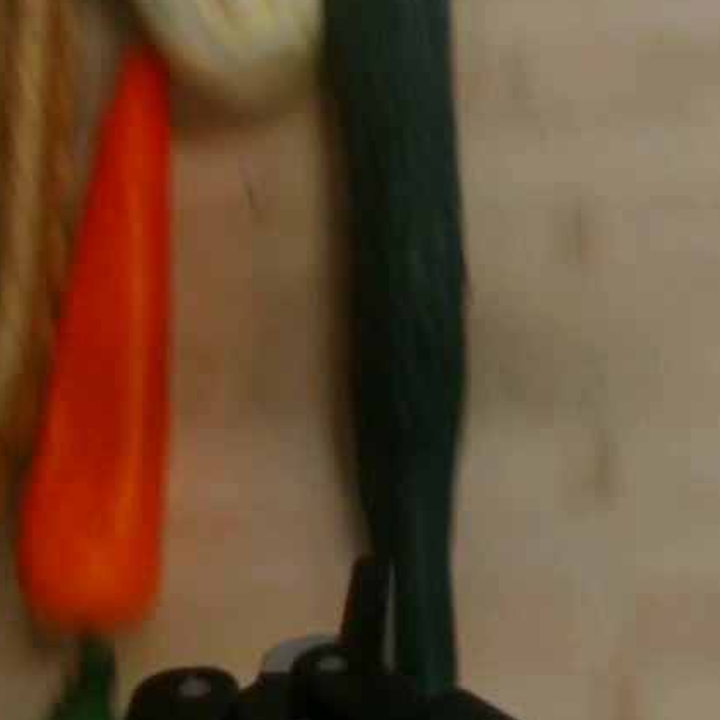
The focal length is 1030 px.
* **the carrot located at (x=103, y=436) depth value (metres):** 0.323
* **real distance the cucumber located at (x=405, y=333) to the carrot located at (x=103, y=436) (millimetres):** 99
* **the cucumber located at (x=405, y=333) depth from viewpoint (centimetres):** 32.1
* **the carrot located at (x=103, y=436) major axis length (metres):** 0.183
